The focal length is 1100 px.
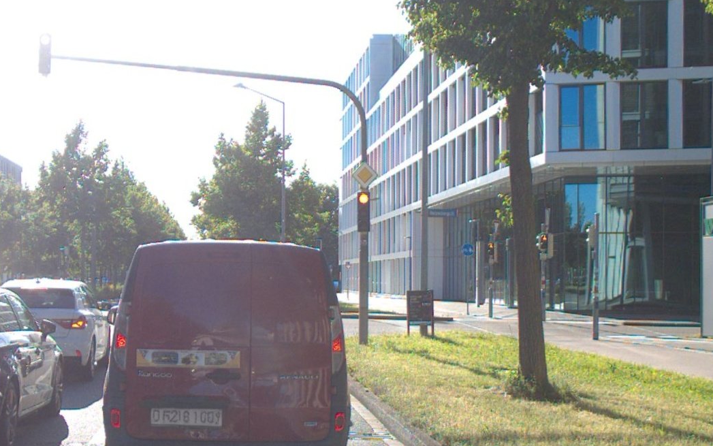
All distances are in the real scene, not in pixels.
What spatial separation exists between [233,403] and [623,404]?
6990 millimetres

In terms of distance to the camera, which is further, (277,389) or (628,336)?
(628,336)

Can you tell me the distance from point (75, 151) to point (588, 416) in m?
59.7

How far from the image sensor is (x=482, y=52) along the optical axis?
1395cm

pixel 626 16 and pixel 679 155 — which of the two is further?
pixel 679 155

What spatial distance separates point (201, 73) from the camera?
77.0ft

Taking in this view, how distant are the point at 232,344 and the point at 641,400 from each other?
26.7 feet

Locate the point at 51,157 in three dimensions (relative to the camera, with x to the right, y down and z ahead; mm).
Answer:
(-19073, -3956, 67741)

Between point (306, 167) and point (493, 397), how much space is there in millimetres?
57488

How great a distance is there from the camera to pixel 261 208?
6634 cm

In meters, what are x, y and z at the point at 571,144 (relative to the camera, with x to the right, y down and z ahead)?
(9.68, -3.39, 51.11)

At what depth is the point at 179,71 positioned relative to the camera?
2340cm

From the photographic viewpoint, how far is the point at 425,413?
455 inches

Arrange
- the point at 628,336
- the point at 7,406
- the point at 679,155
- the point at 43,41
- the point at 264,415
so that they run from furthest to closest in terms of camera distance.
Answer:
the point at 679,155, the point at 628,336, the point at 43,41, the point at 7,406, the point at 264,415

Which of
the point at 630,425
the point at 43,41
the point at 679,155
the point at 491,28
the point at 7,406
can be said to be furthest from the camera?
the point at 679,155

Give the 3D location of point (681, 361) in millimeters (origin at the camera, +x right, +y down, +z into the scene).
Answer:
(6885, 2826, 24073)

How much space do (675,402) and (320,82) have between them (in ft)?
39.3

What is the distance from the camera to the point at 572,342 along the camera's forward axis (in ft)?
99.3

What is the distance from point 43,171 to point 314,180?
17299 mm

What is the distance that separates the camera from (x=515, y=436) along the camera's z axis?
989 cm

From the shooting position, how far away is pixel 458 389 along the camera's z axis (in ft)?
46.3

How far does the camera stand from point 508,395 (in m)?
13.6
